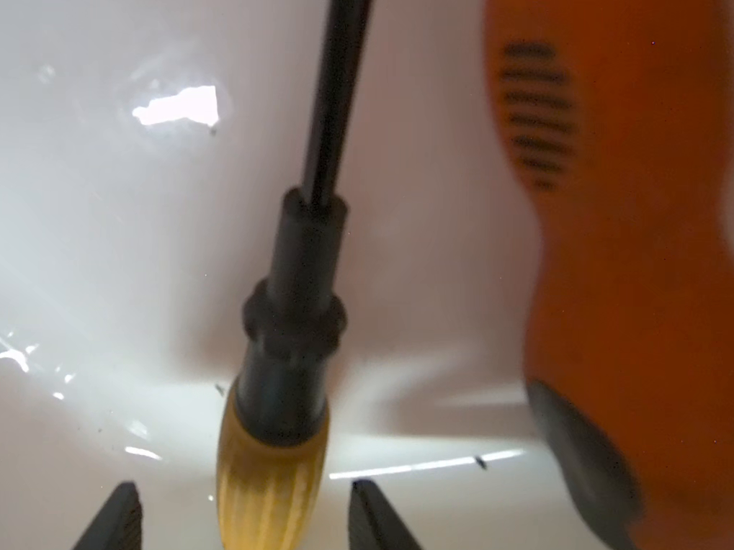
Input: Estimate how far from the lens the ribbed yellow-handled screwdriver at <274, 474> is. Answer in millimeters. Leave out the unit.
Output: 97
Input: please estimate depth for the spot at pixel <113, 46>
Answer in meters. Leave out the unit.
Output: 0.060
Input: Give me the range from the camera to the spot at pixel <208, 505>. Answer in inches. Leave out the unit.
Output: 5.1
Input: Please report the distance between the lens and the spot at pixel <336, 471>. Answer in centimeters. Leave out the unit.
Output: 13.1
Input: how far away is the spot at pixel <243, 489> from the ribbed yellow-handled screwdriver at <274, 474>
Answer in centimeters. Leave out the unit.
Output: 0.8
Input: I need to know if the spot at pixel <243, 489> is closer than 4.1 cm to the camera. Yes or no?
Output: No
